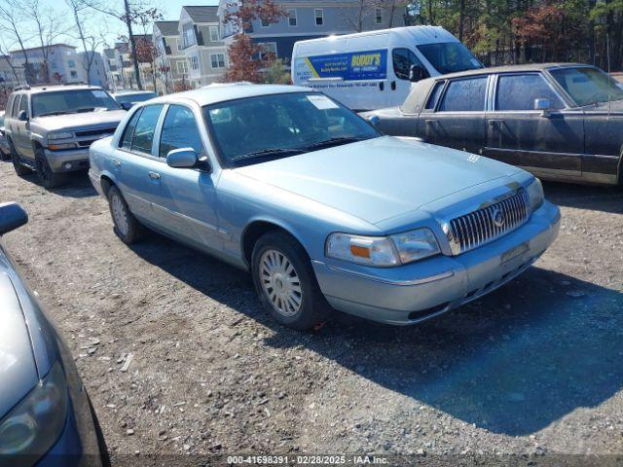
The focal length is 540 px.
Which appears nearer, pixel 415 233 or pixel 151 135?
pixel 415 233

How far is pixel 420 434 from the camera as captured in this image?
2742mm

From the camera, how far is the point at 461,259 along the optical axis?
322 centimetres

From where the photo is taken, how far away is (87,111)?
1088 cm

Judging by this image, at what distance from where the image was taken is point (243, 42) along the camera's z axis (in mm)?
26016

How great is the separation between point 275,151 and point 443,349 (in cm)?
199

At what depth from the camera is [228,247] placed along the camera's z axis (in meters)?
4.18

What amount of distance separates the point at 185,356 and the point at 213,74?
149 feet

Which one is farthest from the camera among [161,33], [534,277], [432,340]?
[161,33]

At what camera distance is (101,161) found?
6039 millimetres

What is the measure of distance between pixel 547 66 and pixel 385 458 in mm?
5586

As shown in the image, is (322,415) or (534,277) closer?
(322,415)

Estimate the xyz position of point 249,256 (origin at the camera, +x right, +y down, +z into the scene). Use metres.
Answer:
(-0.47, 0.17, 4.09)

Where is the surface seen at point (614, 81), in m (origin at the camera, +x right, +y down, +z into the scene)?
(3.87, -1.94, 6.83)

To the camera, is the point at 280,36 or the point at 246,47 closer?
the point at 246,47

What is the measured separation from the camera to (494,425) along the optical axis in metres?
2.74

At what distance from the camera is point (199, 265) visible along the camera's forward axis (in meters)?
5.41

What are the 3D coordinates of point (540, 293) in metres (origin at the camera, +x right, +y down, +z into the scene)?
(1.75, 0.46, 4.09)

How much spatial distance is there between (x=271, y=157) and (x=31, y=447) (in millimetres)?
2837

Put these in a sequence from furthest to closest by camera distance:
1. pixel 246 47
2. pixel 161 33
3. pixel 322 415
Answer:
pixel 161 33 → pixel 246 47 → pixel 322 415

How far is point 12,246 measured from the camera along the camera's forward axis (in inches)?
268

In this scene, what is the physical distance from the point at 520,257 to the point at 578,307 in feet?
2.19

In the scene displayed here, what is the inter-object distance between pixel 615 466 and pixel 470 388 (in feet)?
2.60
